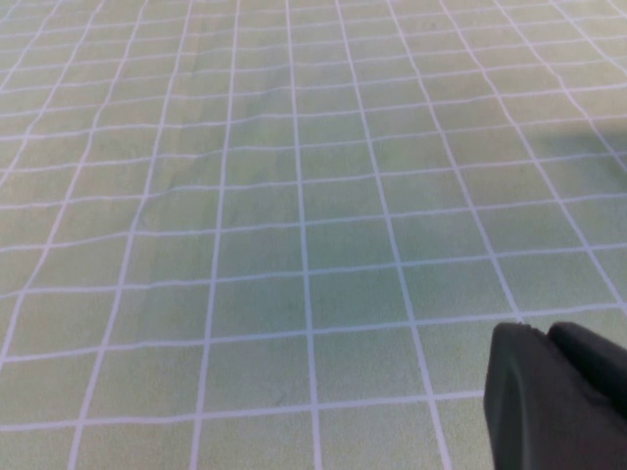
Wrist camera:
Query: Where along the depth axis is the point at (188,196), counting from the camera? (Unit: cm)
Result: 40.0 centimeters
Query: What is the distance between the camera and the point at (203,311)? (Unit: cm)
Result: 32.3 centimeters
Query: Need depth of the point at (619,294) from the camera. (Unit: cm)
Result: 31.2 centimeters
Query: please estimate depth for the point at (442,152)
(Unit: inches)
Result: 16.7 inches
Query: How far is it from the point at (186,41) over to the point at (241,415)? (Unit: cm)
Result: 42.9 centimeters
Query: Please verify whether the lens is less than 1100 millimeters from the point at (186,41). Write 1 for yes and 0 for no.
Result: 1
